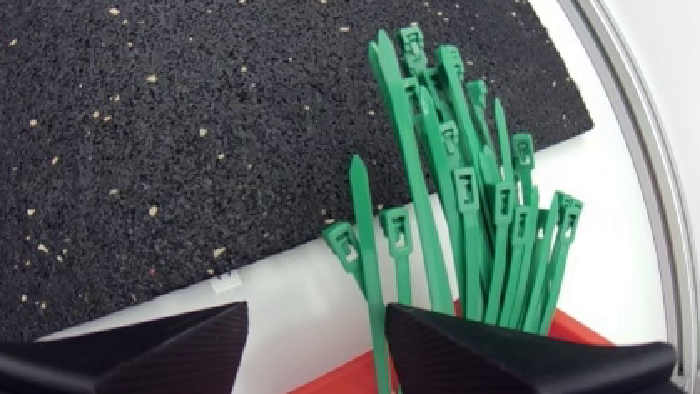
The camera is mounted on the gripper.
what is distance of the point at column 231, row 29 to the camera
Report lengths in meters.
~0.194 m
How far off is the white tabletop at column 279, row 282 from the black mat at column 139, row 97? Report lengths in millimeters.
~123 mm
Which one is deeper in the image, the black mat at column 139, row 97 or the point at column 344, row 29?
The point at column 344, row 29
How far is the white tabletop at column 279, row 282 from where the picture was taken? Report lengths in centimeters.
~18.8 cm
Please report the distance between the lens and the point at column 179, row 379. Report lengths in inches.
~2.7 in
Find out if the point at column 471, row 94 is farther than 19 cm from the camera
No
